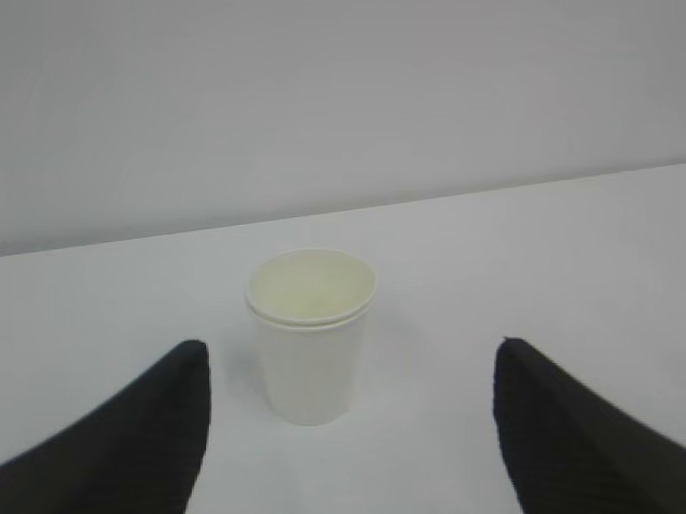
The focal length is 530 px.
How far does the arm still need to advance before the fingertips are even with the small white paper cup near (312, 333)? Roughly is fine.
=> 5 inches
Check: the small white paper cup near (312, 333) lies to the left of the end effector?
=> yes
